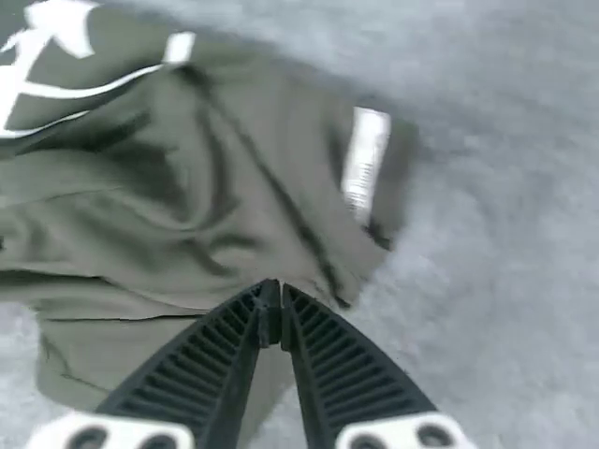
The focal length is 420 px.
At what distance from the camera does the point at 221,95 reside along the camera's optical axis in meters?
0.180

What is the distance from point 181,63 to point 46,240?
93 millimetres

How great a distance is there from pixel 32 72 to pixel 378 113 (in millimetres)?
147

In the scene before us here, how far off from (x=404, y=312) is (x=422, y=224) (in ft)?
0.159

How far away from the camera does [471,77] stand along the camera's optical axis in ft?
0.629

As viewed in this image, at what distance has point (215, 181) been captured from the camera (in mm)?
178

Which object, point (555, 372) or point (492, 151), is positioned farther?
point (555, 372)

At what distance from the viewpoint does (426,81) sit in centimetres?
19.2

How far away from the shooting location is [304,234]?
0.189 metres

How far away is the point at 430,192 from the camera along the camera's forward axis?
0.205 m

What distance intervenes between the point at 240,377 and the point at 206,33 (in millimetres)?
148

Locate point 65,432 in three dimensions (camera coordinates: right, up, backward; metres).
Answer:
(-0.040, -0.034, -0.070)

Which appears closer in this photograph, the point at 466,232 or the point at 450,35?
the point at 450,35

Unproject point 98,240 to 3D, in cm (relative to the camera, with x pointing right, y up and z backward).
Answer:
(-8.7, -0.6, -17.5)

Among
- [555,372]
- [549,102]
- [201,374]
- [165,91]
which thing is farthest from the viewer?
[555,372]

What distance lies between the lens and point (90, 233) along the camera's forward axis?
0.174 meters

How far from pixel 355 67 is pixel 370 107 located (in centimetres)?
1.8

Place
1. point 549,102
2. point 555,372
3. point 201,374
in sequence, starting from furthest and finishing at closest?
point 555,372, point 549,102, point 201,374

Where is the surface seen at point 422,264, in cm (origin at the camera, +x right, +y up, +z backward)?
(5.8, -2.0, -21.4)

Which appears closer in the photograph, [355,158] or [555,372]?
[355,158]

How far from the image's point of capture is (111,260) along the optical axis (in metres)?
0.177

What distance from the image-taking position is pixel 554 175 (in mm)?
205

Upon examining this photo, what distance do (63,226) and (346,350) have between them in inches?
5.23
